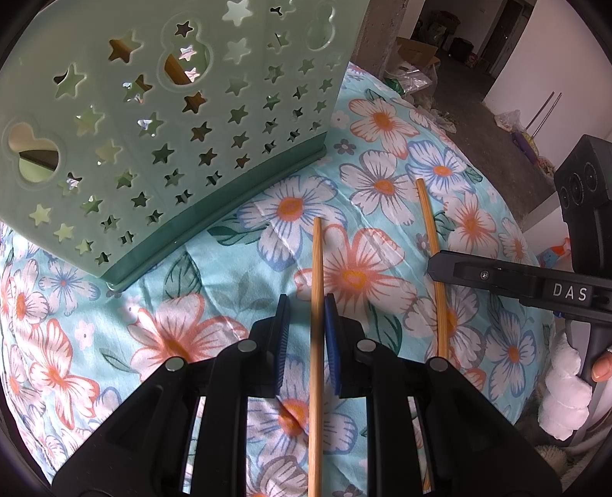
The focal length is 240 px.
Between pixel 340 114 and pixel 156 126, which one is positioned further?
pixel 340 114

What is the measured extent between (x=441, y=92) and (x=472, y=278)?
207.7cm

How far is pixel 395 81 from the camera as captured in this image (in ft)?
1.974

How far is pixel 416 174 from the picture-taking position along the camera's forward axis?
172mm

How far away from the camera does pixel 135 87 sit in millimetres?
45

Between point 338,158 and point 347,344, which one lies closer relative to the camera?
point 347,344

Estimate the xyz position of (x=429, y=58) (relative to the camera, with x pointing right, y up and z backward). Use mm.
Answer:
(602, 920, -748)

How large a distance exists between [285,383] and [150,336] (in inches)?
2.91

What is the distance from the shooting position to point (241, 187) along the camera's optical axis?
0.449 feet

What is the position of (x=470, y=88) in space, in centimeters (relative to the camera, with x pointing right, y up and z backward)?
(185.8, 179.7, -171.6)

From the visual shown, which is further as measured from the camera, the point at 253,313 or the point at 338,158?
the point at 338,158

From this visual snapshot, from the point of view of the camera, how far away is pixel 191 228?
0.129 metres

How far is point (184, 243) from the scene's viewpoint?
128 millimetres

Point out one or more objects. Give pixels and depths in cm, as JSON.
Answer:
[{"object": "tabletop", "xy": [478, 213], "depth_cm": 16.9}, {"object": "pale green plastic utensil basket", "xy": [158, 125], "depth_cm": 6.5}]

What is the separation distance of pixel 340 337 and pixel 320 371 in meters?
0.033

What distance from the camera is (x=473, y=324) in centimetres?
12.8

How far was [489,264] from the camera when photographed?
10.9cm

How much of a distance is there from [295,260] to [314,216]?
0.101 feet
